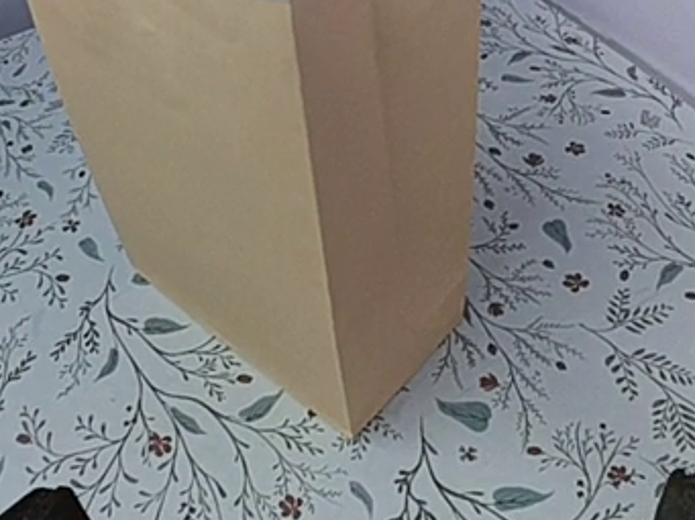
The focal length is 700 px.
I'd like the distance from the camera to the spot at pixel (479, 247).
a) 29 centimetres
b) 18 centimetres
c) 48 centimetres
c
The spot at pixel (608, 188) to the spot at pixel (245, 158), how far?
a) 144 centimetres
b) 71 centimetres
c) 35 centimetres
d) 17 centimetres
c
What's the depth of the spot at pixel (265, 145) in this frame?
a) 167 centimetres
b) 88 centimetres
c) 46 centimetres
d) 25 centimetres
d
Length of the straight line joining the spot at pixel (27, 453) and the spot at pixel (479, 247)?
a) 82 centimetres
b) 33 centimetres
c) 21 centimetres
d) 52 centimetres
b
